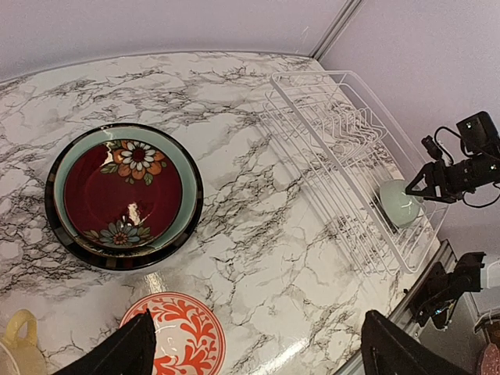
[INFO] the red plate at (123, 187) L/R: left
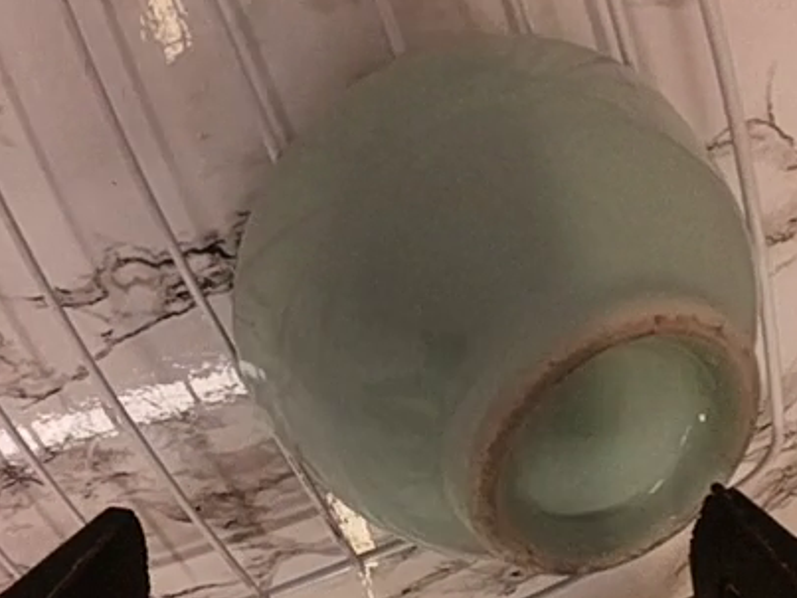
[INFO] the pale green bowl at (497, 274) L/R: right
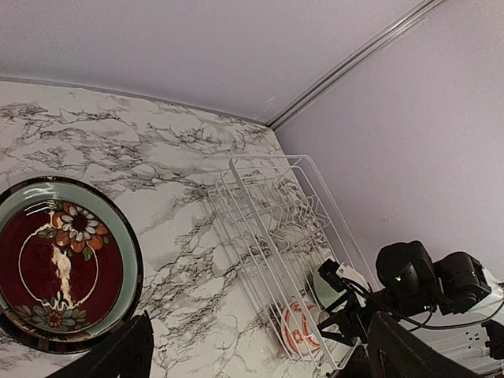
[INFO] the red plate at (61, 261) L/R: left
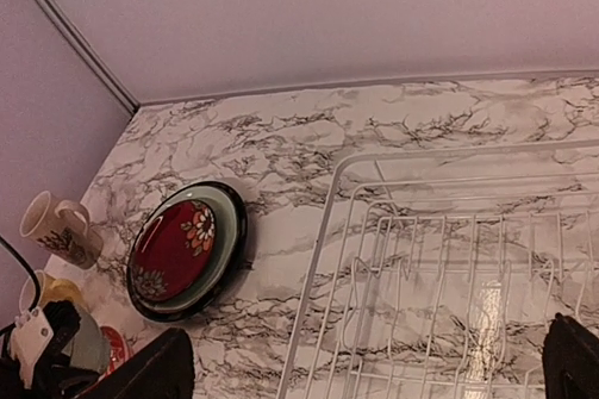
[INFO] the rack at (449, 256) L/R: right
